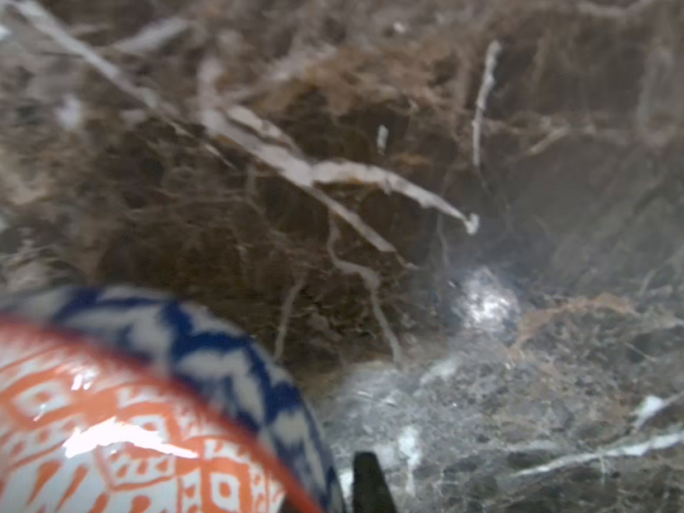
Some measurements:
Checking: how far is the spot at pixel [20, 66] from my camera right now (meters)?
0.102 m
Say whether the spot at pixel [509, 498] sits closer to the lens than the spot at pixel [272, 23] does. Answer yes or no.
no
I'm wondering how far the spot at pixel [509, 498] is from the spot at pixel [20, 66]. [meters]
0.199 m
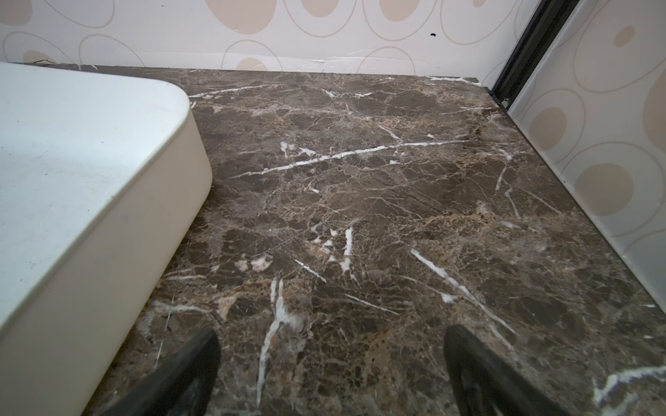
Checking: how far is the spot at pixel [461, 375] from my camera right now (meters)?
0.084 m
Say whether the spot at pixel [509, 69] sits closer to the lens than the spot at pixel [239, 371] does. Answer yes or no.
no
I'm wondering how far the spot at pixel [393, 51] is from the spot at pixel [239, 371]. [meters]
0.424 m
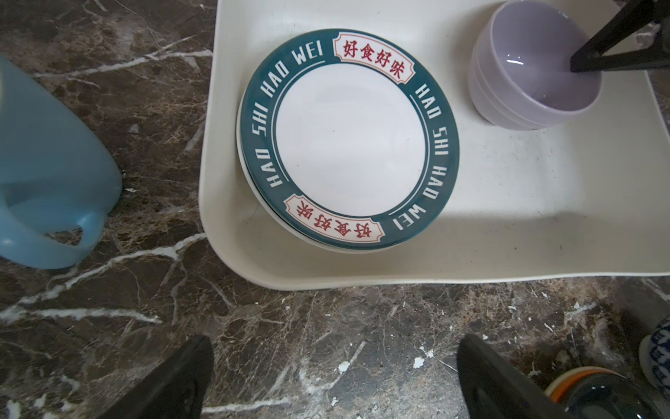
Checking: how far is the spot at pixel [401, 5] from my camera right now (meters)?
0.247 m
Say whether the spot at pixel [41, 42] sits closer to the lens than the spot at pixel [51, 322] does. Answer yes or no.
no
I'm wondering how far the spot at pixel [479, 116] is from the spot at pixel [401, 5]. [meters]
0.134 m
